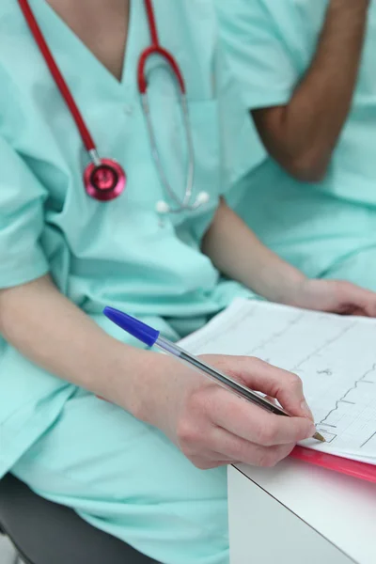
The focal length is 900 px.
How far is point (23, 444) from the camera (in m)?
0.700
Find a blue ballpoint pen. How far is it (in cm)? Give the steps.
Pixel: (190, 360)
Opposite edges: (105, 309), (323, 439)
Size in pixels = √((323 − 105)² + (439 − 309)²) = 254 px
True size ≈ 15.6 cm
Distance = focal length × true size ÷ size in pixels = 900 × 15.6 ÷ 254 = 55.3 cm
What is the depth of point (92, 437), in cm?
70.1
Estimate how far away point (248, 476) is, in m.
0.567
